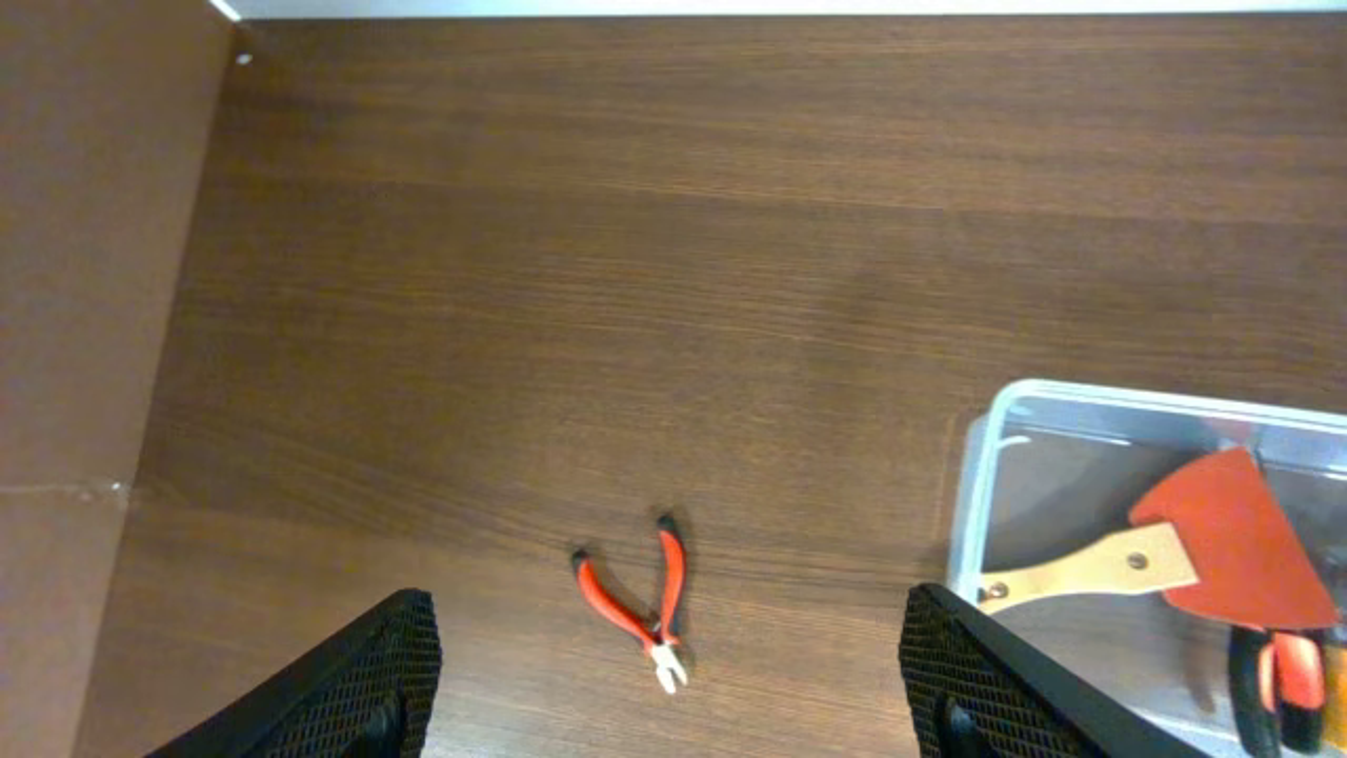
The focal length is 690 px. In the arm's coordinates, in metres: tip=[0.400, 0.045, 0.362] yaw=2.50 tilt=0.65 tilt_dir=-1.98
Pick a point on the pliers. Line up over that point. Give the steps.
Pliers: at (657, 639)
Going straight down, the gripper lands at: (767, 526)
Error right in the picture ≈ -0.075 m
Error up in the picture ≈ -0.076 m
Picture right, in the arm's axes = (cos(yaw), sin(yaw)) = (cos(2.50), sin(2.50)) = (-0.801, 0.598)
Picture up, in the arm's axes = (-sin(yaw), cos(yaw)) = (-0.598, -0.801)
Move = error right × picture right + error up × picture up = -0.075 × (-0.801, 0.598) + (-0.076) × (-0.598, -0.801) = (0.106, 0.016) m
New position = tip + move = (0.400, 0.045) + (0.106, 0.016) = (0.506, 0.061) m
Length of the move = √(0.106² + 0.016²) = 0.107 m
Lined up before the move (within 0.02 m)? 0.107 ≥ 0.02, so no
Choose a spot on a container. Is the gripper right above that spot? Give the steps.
Container: at (1074, 445)
Going straight down, the gripper lands at: (767, 526)
Error right in the picture ≈ 0.195 m
Error up in the picture ≈ 0.052 m
Picture right, in the arm's axes = (cos(yaw), sin(yaw)) = (cos(2.50), sin(2.50)) = (-0.801, 0.598)
Picture up, in the arm's axes = (-sin(yaw), cos(yaw)) = (-0.598, -0.801)
Move = error right × picture right + error up × picture up = 0.195 × (-0.801, 0.598) + 0.052 × (-0.598, -0.801) = (-0.187, 0.075) m
New position = tip + move = (0.400, 0.045) + (-0.187, 0.075) = (0.213, 0.120) m
Length of the move = √((-0.187)² + 0.075²) = 0.201 m
Lined up (within 0.02 m)? 0.201 ≥ 0.02, so no
